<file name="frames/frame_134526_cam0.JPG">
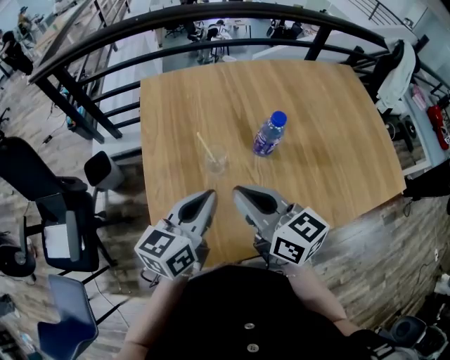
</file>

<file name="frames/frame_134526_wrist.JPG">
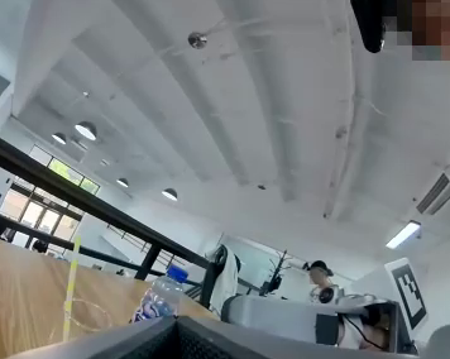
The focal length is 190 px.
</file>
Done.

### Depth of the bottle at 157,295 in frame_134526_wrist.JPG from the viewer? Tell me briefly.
I'd say 0.27 m.

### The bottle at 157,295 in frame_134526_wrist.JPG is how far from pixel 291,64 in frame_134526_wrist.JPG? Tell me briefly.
I get 3.28 m.

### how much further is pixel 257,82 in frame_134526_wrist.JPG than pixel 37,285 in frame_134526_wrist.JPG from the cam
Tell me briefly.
by 2.96 m

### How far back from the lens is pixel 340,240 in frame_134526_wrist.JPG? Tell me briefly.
Depth: 5.20 m.

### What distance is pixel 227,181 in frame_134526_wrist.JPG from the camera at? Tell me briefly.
About 6.74 m from the camera.

